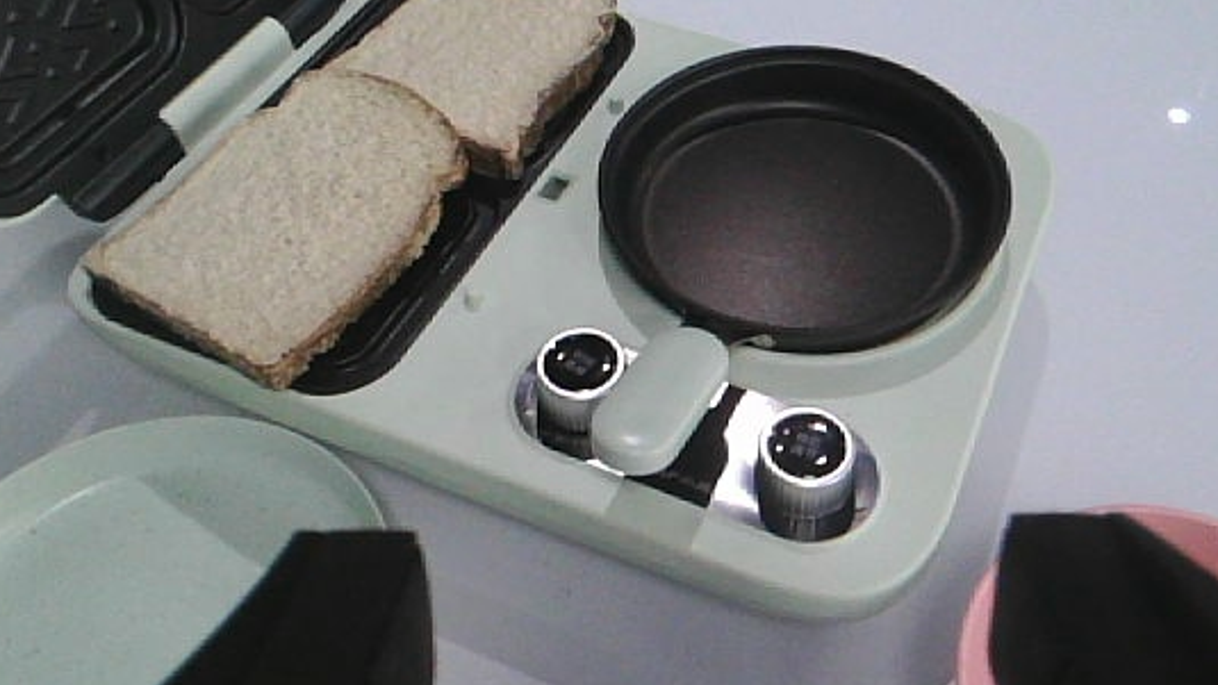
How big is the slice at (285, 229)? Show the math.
Physical size ≈ 13.2 cm
Opposite edges: (174, 329), (426, 105)
Size in the image = √((426 − 174)² + (329 − 105)²) = 337 px
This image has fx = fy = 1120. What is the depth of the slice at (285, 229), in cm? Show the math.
Depth = focal length × physical size ÷ size in the image = 1120 × 13.2 ÷ 337 = 43.9 cm
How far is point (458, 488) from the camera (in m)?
0.409
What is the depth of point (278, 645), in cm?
8.6
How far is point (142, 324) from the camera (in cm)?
42.9
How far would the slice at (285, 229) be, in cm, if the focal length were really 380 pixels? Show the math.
Depth = focal length × physical size ÷ size in the image = 380 × 13.2 ÷ 337 = 14.9 cm
